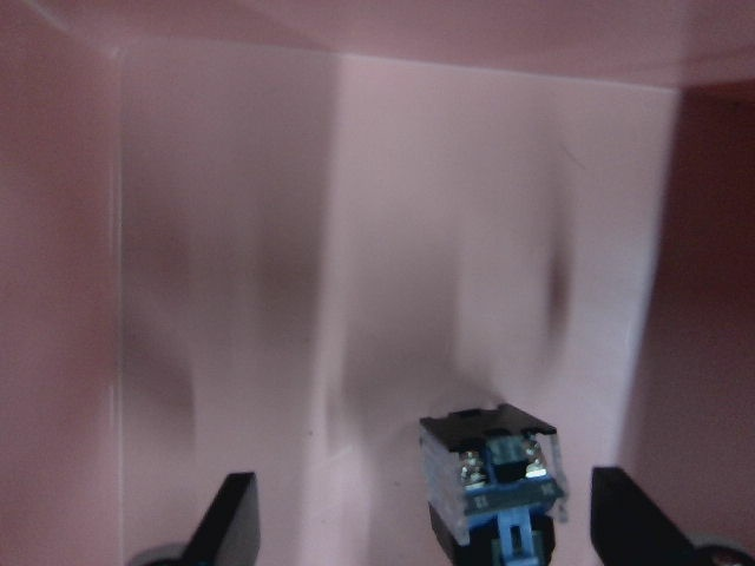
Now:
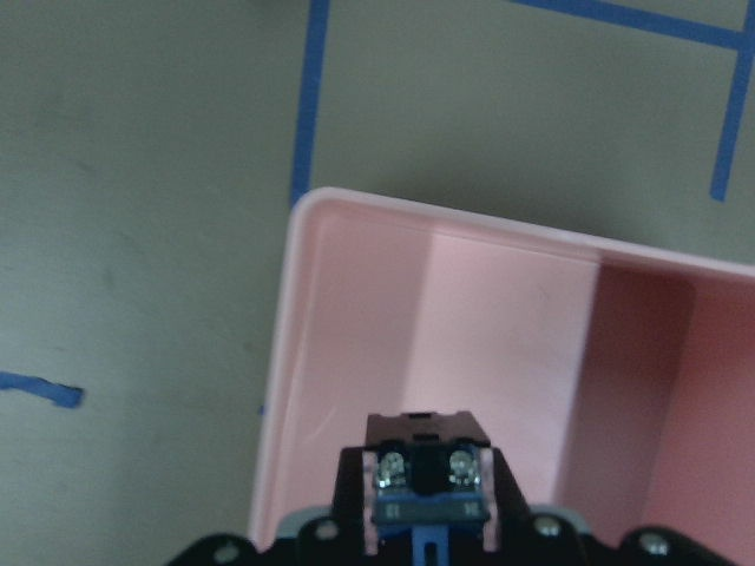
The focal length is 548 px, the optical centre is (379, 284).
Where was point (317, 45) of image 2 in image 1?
out of view
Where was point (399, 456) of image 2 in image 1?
moved
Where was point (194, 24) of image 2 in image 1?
out of view
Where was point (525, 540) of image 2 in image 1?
on the gripper
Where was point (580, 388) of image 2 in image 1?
[650, 335]
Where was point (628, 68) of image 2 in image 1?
out of view
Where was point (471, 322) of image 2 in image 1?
[431, 226]
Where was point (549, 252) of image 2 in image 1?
[573, 75]
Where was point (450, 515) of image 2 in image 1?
moved
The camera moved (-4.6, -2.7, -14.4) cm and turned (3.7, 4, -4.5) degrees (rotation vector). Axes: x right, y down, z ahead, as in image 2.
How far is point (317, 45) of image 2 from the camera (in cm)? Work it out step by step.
Match in image 1: out of view, so can't triangulate
Estimated depth ≈ 28.1 cm
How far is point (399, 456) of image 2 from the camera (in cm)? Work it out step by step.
Match in image 1: it moved, so can't triangulate
Estimated depth ≈ 13.4 cm
